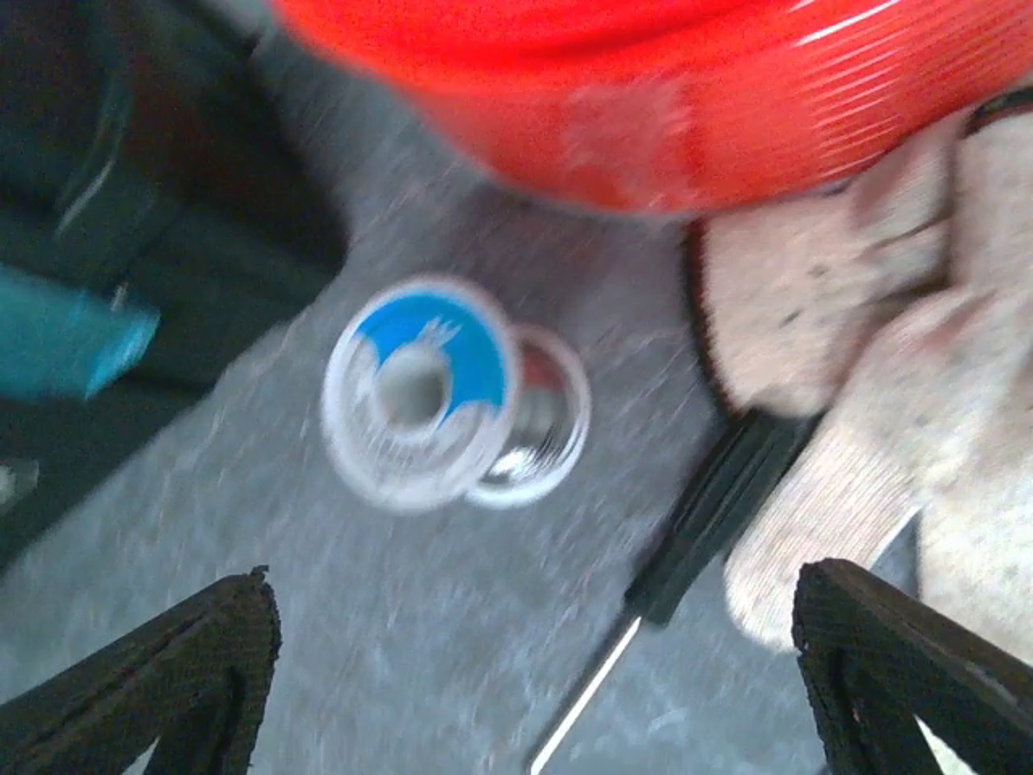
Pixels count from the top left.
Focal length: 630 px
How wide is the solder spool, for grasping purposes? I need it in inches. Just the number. 2.4
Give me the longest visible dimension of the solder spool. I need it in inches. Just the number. 3.5
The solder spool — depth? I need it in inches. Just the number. 6.7
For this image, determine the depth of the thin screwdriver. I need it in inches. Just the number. 7.0
